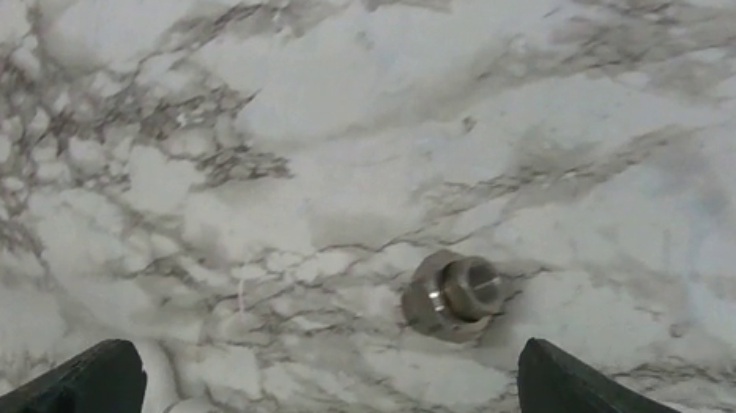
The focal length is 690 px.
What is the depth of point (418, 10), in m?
0.359
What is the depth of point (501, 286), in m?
0.327
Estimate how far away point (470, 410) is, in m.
0.330
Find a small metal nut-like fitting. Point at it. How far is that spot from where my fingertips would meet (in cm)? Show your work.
Where the fingertips would meet: at (326, 354), depth ≈ 14.9 cm
Small metal nut-like fitting: at (456, 290), depth ≈ 29.8 cm
Forward = object depth − fingertip depth = 29.8 − 14.9 = 14.9 cm
Right of the fingertips ≈ 5.1 cm
Down from the fingertips ≈ -0.9 cm
Distance = √(forward² + right² + down²) = √(14.9² + 5.1² + (-0.9)²) = 15.8 cm
